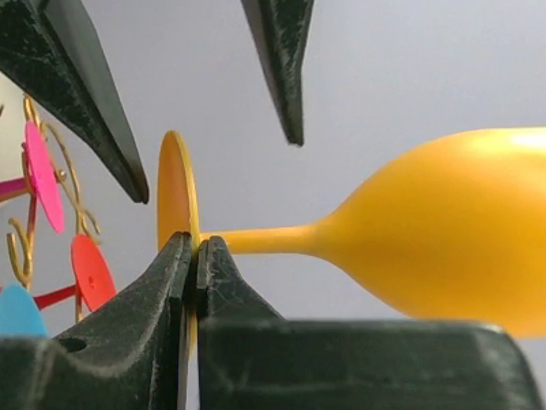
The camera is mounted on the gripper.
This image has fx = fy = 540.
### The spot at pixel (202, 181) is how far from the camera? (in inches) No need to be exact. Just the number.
31

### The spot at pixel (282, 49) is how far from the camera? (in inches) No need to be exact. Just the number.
7

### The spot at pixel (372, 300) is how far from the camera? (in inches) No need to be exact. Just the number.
30

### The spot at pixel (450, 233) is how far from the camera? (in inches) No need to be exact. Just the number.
7

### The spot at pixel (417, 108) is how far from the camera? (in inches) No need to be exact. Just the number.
32

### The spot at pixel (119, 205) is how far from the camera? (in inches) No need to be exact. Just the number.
30

